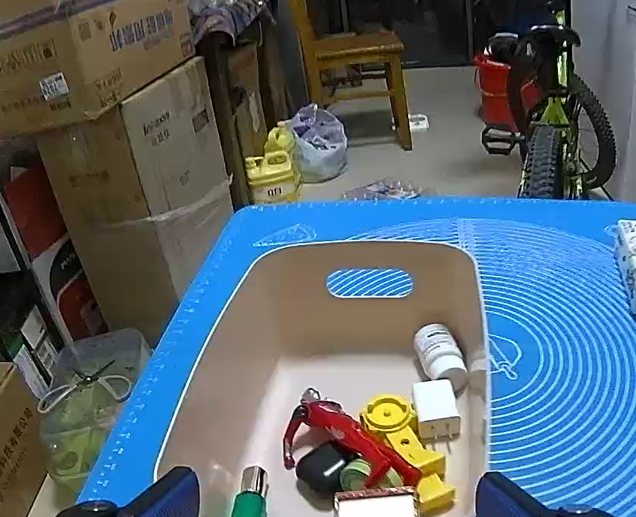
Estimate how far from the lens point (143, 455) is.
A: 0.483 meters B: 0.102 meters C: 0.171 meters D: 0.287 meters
A
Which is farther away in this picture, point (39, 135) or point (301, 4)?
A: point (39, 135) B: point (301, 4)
B
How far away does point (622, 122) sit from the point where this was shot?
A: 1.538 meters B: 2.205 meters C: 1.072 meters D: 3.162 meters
A
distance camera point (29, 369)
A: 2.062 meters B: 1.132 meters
B
